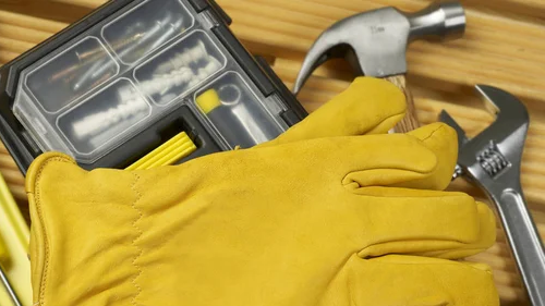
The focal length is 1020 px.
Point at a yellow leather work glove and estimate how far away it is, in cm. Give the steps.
Location: (263, 266)
Opposite edges: (34, 285), (492, 240)
Size in pixels = sqrt((492 - 34)^2 + (285 - 240)^2) = 460 px
Real size: about 23.0 cm
Distance = focal length * real size / size in pixels = 1020 * 23.0 / 460 = 51.0 cm
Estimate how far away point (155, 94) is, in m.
0.60
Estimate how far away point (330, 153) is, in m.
0.53
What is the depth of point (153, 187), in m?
0.51
